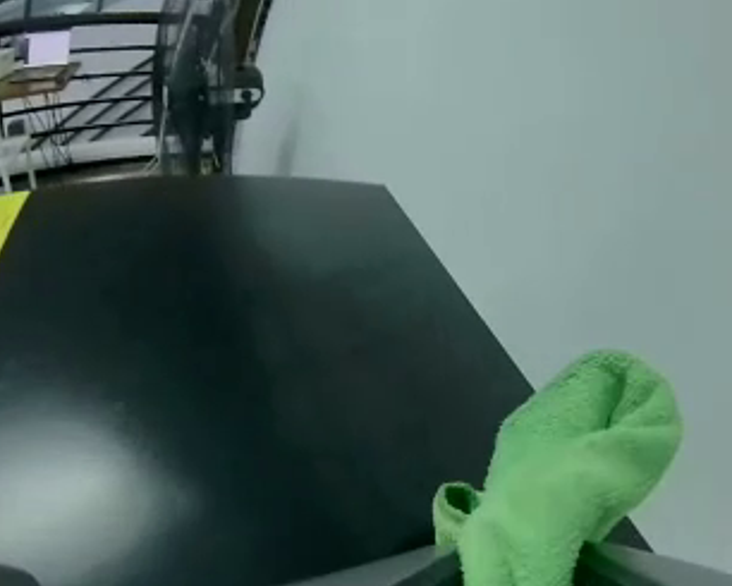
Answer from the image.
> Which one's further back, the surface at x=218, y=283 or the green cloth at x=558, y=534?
surface at x=218, y=283
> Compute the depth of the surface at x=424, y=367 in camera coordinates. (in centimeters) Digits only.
20.8
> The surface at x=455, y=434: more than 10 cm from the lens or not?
Yes.
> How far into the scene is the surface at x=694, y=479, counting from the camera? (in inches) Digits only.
10.2
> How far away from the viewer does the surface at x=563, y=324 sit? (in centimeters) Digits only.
42.2
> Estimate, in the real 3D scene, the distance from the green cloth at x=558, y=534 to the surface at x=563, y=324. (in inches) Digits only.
16.1
